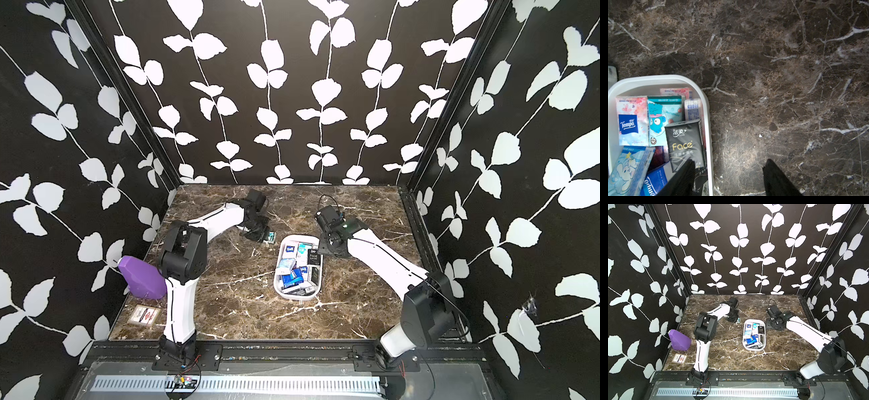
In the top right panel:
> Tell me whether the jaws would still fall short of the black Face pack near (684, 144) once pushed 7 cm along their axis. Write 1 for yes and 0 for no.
0
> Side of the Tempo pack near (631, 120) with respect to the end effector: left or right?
Left.
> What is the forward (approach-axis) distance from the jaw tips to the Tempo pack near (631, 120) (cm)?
7.5 cm.
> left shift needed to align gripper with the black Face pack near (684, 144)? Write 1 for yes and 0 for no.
1
